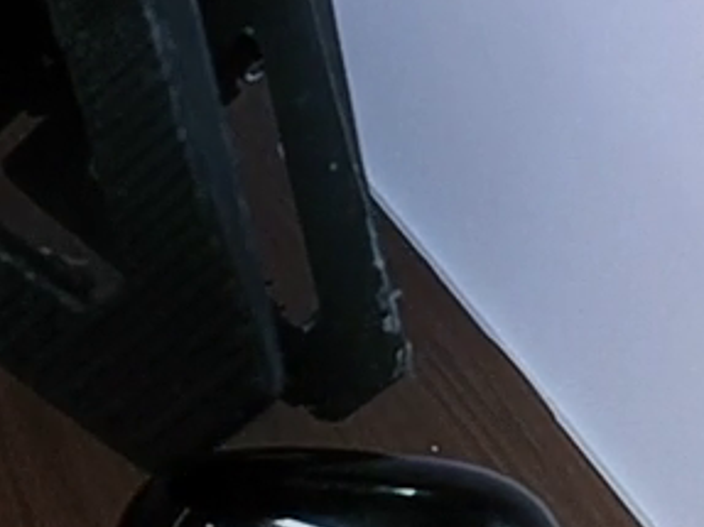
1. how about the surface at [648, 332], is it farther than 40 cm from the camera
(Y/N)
Y
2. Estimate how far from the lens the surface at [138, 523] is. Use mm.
87 mm
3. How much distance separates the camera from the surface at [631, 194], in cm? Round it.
60 cm
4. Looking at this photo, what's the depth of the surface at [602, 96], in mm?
600 mm
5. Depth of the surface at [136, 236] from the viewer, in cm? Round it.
7 cm
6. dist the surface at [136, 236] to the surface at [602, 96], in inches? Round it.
23 in
